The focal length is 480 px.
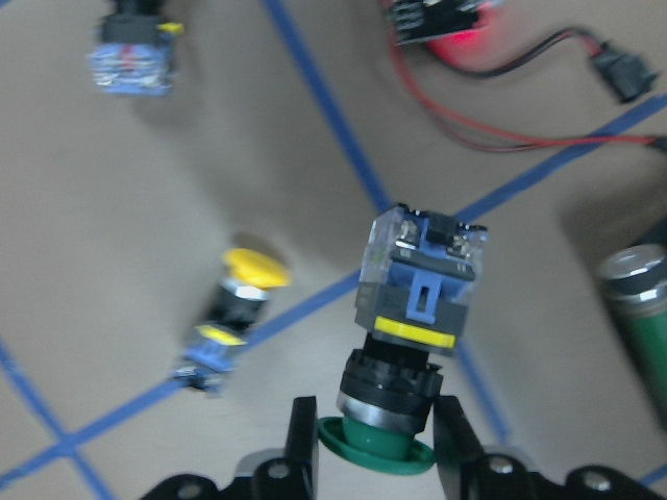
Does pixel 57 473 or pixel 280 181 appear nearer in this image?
pixel 280 181

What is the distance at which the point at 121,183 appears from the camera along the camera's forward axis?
27.5cm

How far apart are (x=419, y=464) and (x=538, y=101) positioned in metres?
0.229

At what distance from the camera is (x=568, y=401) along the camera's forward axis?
12.67 inches

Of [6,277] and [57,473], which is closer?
[6,277]

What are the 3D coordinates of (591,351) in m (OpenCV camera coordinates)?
(0.167, 0.065, 0.315)

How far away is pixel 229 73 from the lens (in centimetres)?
26.9

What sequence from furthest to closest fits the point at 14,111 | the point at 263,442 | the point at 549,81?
the point at 263,442
the point at 549,81
the point at 14,111

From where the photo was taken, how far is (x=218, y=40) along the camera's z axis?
0.266m

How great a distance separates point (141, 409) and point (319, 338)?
11.9cm

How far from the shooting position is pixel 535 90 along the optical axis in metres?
0.285

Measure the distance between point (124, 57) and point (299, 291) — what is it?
15.5 cm

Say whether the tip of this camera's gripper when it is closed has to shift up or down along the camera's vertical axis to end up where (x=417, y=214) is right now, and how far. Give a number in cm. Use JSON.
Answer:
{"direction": "up", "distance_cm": 7.0}

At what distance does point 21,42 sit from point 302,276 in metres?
0.199

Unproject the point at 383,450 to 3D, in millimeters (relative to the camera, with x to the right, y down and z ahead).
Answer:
(14, 58, 141)

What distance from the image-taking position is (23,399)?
0.292 metres

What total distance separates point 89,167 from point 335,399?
0.202 metres

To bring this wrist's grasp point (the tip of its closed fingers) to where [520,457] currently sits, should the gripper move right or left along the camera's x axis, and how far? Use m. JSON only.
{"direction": "right", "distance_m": 0.029}

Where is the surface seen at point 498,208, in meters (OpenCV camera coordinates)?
(0.099, -0.026, 0.295)

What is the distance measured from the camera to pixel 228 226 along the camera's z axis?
11.19 inches

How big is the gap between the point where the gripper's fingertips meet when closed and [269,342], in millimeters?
149

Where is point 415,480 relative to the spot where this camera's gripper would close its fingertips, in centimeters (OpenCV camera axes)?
(4.1, 9.6, 16.4)

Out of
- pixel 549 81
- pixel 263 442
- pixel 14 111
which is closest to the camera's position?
pixel 14 111

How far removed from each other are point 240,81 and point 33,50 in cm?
11.0

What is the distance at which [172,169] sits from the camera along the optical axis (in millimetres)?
276

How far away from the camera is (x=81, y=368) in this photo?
0.957 feet
